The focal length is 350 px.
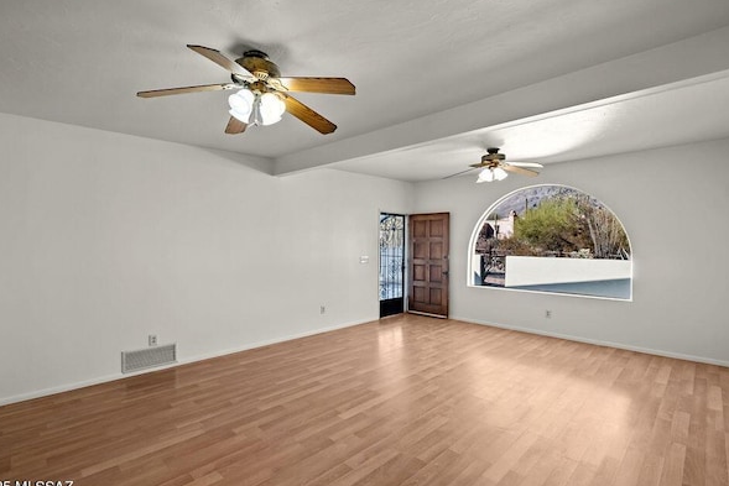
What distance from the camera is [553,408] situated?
123 inches

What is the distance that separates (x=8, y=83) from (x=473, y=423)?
172 inches

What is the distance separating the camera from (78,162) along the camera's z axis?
352cm

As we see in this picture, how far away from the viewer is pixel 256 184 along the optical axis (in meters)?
4.87

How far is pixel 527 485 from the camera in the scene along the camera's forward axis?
2121 mm

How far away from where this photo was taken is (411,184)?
724cm

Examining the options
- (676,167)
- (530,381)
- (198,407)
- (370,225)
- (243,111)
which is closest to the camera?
(243,111)

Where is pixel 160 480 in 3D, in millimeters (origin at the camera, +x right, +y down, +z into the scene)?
(-1250, 1455, 2123)

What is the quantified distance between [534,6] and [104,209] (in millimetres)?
4119

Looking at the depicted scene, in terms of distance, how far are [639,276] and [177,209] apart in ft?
19.7

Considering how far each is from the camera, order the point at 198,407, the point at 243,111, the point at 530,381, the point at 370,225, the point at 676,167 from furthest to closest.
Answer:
the point at 370,225 → the point at 676,167 → the point at 530,381 → the point at 198,407 → the point at 243,111

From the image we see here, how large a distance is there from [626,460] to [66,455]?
3.82 meters

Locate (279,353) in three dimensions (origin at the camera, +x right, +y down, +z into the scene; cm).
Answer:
(-113, 145, 461)

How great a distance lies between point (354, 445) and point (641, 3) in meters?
3.07

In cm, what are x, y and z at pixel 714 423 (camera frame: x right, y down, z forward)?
(284, 147, 289)

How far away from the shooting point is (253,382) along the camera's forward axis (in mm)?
3634

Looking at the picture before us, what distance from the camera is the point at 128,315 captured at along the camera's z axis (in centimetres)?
382

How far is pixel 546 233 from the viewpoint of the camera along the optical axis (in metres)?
6.36

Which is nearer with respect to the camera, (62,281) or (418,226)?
(62,281)

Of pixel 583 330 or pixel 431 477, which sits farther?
pixel 583 330

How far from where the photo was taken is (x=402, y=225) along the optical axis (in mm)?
7287

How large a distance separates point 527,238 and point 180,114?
5.88 m
